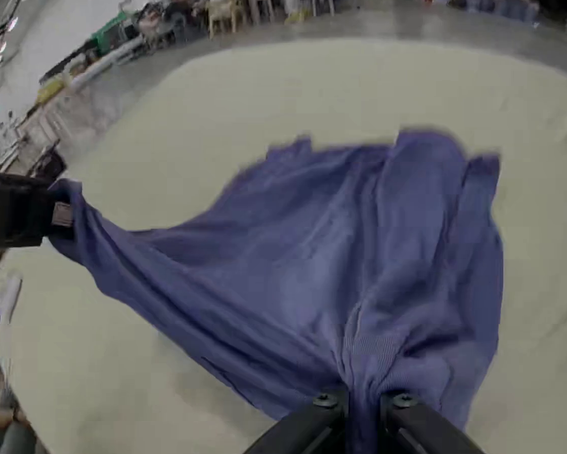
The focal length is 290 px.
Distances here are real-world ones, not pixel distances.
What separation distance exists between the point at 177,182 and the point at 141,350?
0.323 m

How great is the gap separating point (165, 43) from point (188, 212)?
7209 mm

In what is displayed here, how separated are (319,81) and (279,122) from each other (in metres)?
0.219

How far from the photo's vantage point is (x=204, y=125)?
27.47 inches

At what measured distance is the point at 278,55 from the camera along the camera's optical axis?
0.972 m

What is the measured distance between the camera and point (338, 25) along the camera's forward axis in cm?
330.2

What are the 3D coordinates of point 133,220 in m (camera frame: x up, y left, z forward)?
(0.019, 0.296, 0.528)

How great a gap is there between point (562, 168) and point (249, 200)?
1.713 feet

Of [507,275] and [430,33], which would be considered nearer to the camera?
[507,275]

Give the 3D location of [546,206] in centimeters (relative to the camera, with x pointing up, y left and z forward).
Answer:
(4.3, -37.0, 29.2)

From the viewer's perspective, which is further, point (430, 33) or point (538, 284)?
point (430, 33)

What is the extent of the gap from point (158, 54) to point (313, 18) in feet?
11.432

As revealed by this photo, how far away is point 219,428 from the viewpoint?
0.251 metres

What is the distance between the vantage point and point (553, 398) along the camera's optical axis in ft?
0.504

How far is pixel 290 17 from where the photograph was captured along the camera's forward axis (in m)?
3.906

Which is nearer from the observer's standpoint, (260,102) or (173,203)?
(173,203)

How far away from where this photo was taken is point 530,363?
0.187 meters

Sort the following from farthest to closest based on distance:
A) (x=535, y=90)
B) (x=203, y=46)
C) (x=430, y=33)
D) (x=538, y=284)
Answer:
(x=203, y=46) > (x=430, y=33) > (x=535, y=90) > (x=538, y=284)

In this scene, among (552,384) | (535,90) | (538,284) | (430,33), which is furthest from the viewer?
(430,33)

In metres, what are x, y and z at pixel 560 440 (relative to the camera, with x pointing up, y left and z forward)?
(-0.202, -0.246, 0.124)

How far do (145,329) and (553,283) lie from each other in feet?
1.734

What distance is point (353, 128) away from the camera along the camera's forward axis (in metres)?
0.515

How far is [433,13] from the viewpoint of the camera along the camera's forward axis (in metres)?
3.415
